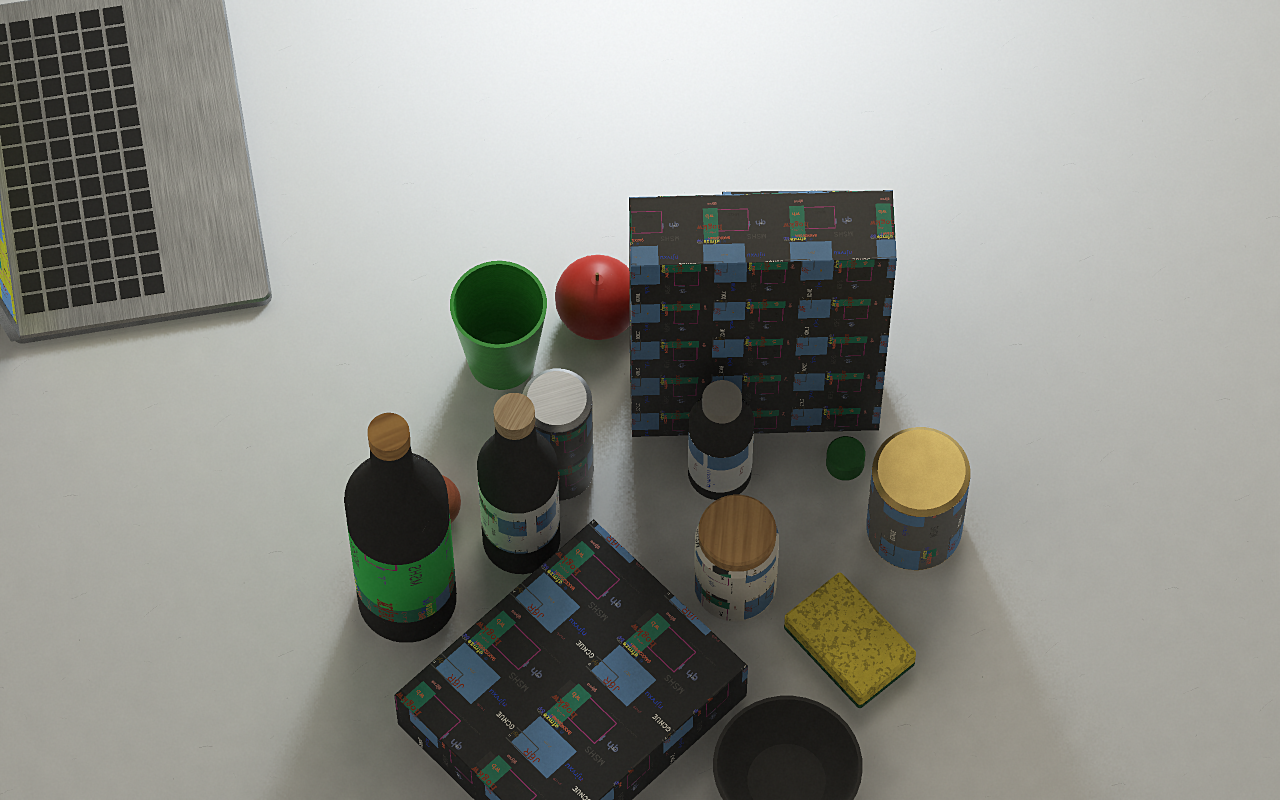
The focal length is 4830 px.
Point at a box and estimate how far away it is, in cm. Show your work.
Location: (573, 683)
Endpoints: (465, 790), (676, 599)
Size in pixels = sqrt((676 - 465)**2 + (790 - 599)**2) = 285 px
Physical size ~ 21.4 cm
Depth = focal length * physical size / size in pixels = 4830 * 21.4 / 285 = 362.7 cm
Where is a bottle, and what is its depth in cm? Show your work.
Location: (518, 490)
Endpoints: (478, 485), (557, 481)
Size in pixels = sqrt((557 - 478)**2 + (485 - 481)**2) = 79 px
Physical size ~ 5.9 cm
Depth = focal length * physical size / size in pixels = 4830 * 5.9 / 79 = 360.7 cm
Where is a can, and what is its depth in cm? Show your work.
Location: (917, 498)
Endpoints: (869, 493), (966, 503)
Size in pixels = sqrt((966 - 869)**2 + (503 - 493)**2) = 98 px
Physical size ~ 7.3 cm
Depth = focal length * physical size / size in pixels = 4830 * 7.3 / 98 = 359.8 cm
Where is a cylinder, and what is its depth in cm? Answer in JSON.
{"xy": [845, 458], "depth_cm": 372.4}
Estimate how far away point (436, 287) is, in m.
3.810
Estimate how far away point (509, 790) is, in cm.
356.4
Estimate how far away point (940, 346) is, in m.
3.788
